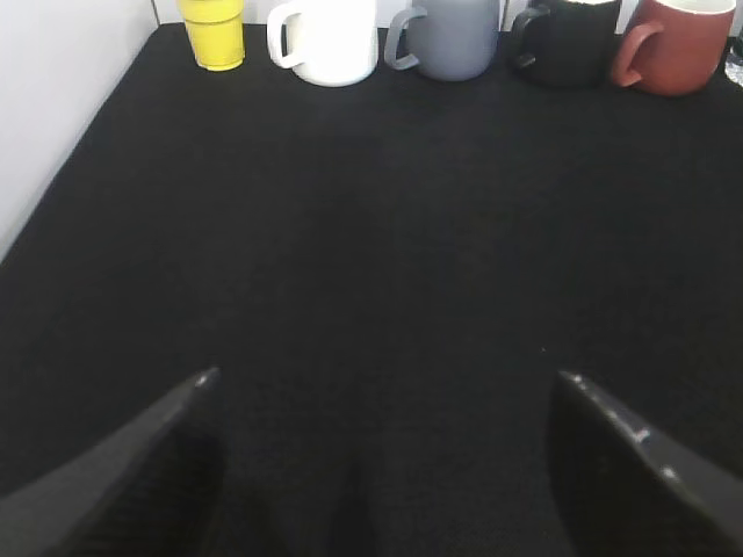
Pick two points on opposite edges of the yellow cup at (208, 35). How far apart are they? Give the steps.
True size ~ 5.1 cm
Edges: (188, 35), (243, 35)
Size in pixels = 243 - 188 = 55 px
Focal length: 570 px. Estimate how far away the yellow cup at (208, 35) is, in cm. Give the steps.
Distance = focal length * true size / size in pixels = 570 * 5.1 / 55 = 52.9 cm
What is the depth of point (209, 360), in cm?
33.1
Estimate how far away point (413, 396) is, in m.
0.315
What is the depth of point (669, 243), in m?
0.398
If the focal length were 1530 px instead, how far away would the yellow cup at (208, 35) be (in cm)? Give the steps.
Distance = focal length * true size / size in pixels = 1530 * 5.1 / 55 = 141.9 cm
